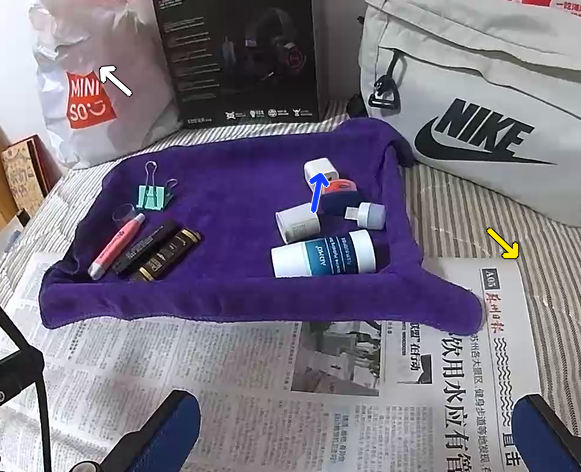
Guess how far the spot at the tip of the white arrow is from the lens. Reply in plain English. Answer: The spot at the tip of the white arrow lies at roughly 38.9 centimetres from the camera.
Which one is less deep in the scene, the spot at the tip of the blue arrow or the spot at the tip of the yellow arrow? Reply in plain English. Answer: The nearer to the camera, of the spot at the tip of the blue arrow and the spot at the tip of the yellow arrow, is the spot at the tip of the yellow arrow.
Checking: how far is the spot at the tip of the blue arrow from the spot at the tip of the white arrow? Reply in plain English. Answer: The estimated distance from the spot at the tip of the white arrow to the spot at the tip of the blue arrow is 31.8 centimetres.
